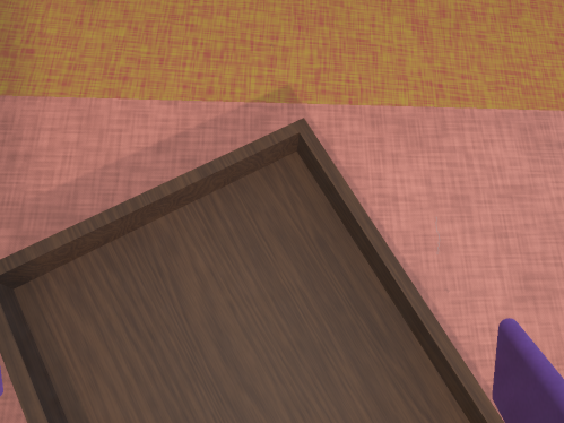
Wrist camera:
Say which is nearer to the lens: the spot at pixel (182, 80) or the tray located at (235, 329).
the tray located at (235, 329)
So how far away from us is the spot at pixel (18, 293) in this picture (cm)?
25.6cm
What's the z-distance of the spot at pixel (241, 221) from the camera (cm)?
27.3cm
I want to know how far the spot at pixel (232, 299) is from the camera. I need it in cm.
25.9cm
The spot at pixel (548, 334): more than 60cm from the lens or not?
no
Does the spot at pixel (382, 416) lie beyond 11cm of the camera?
yes
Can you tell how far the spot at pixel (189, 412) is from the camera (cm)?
24.0cm
